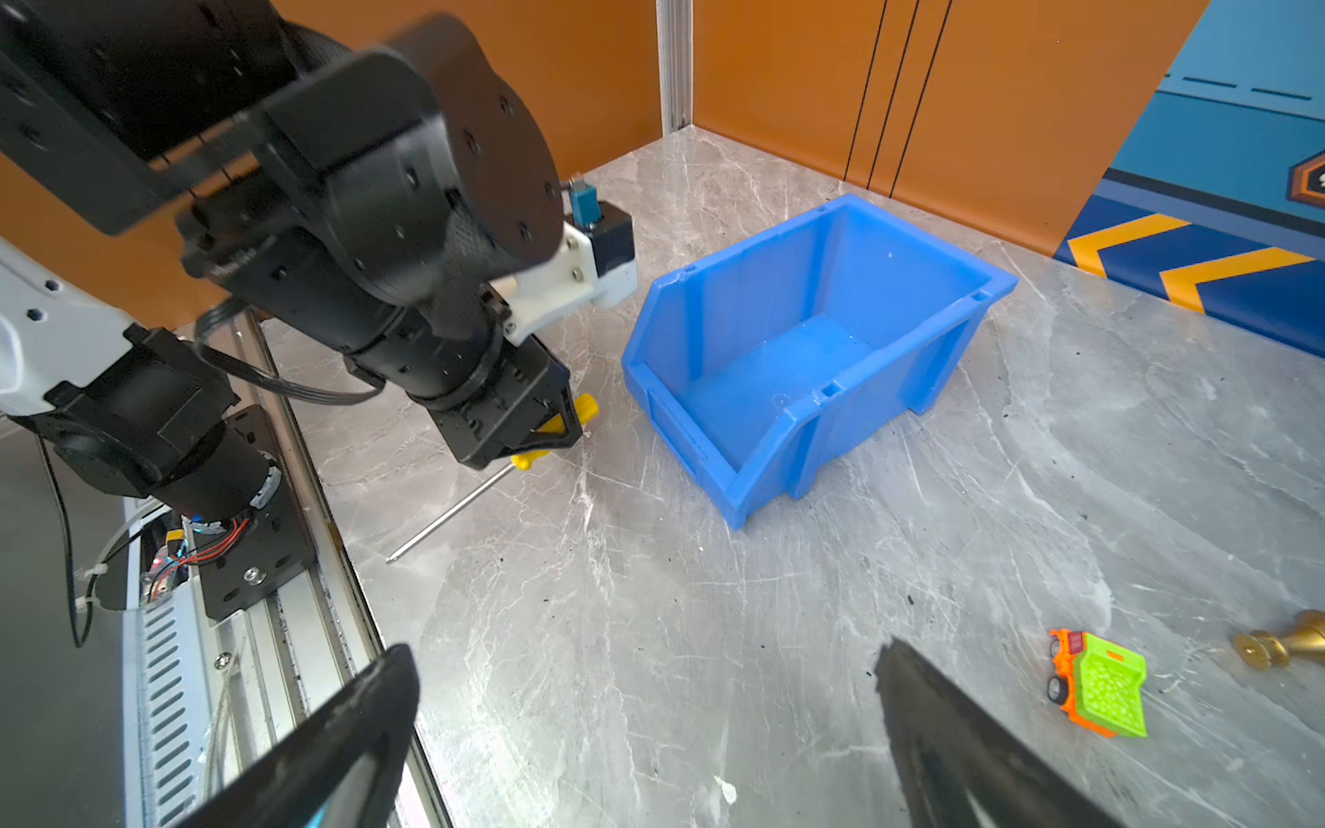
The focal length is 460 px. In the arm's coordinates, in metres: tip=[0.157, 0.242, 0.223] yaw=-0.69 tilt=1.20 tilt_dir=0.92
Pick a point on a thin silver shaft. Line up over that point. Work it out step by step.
Thin silver shaft: pixel (453, 510)
Where the gripper would land: (679, 777)
Error right in the image ≈ -0.172 m
Error up in the image ≈ 0.161 m
Image right, in the arm's axes = (cos(yaw), sin(yaw)) = (cos(-0.69), sin(-0.69)) = (0.771, -0.637)
Image up, in the arm's axes = (-sin(yaw), cos(yaw)) = (0.637, 0.771)
Move = error right · image right + error up · image up = -0.172 · (0.771, -0.637) + 0.161 · (0.637, 0.771) = (-0.030, 0.234) m
New position = tip + move = (0.157, 0.242) + (-0.030, 0.234) = (0.127, 0.476) m
Length of the move = √((-0.030)² + 0.234²) = 0.236 m
Lined up before the move (within 0.02 m)? 0.236 ≥ 0.02, so no
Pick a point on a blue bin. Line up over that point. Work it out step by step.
Blue bin: pixel (811, 332)
Where the gripper would land: (679, 777)
Error right in the image ≈ 0.149 m
Error up in the image ≈ 0.330 m
Image right, in the arm's axes = (cos(yaw), sin(yaw)) = (cos(-0.69), sin(-0.69)) = (0.771, -0.637)
Image up, in the arm's axes = (-sin(yaw), cos(yaw)) = (0.637, 0.771)
Move = error right · image right + error up · image up = 0.149 · (0.771, -0.637) + 0.330 · (0.637, 0.771) = (0.325, 0.160) m
New position = tip + move = (0.157, 0.242) + (0.325, 0.160) = (0.482, 0.402) m
Length of the move = √(0.325² + 0.160²) = 0.362 m
Lined up before the move (within 0.02 m)? 0.362 ≥ 0.02, so no
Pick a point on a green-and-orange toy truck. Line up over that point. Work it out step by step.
Green-and-orange toy truck: pixel (1097, 679)
Where the gripper would land: (679, 777)
Error right in the image ≈ 0.221 m
Error up in the image ≈ 0.032 m
Image right, in the arm's axes = (cos(yaw), sin(yaw)) = (cos(-0.69), sin(-0.69)) = (0.771, -0.637)
Image up, in the arm's axes = (-sin(yaw), cos(yaw)) = (0.637, 0.771)
Move = error right · image right + error up · image up = 0.221 · (0.771, -0.637) + 0.032 · (0.637, 0.771) = (0.191, -0.116) m
New position = tip + move = (0.157, 0.242) + (0.191, -0.116) = (0.348, 0.126) m
Length of the move = √(0.191² + (-0.116)²) = 0.223 m
Lined up before the move (within 0.02 m)? 0.223 ≥ 0.02, so no
